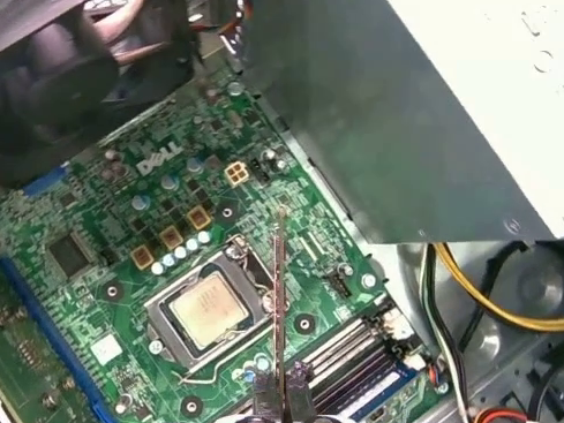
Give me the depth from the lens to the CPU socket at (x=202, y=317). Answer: Roughly 24 centimeters.
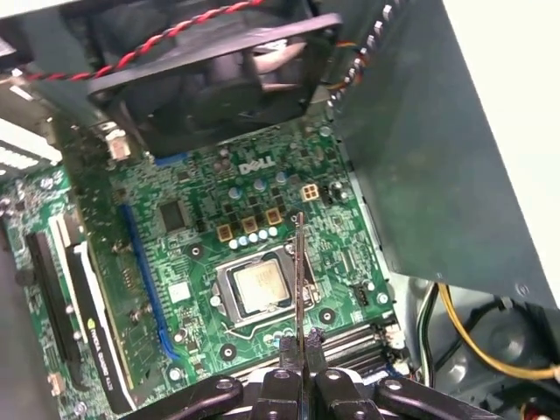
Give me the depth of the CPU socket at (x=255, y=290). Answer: Roughly 24 centimeters.
